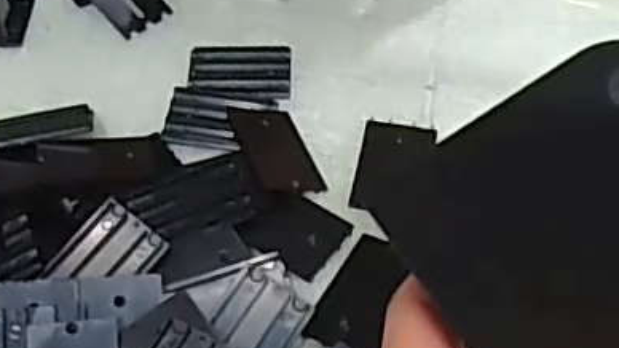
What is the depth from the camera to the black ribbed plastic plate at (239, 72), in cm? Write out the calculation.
Edge pixels: (187, 77), (291, 77)
Physical size across the line of sight ≈ 5.6 cm
Size in the image = 291 - 187 = 104 px
Focal length ≈ 920 px
Depth = focal length * physical size / size in the image = 920 * 5.6 / 104 = 49.5 cm
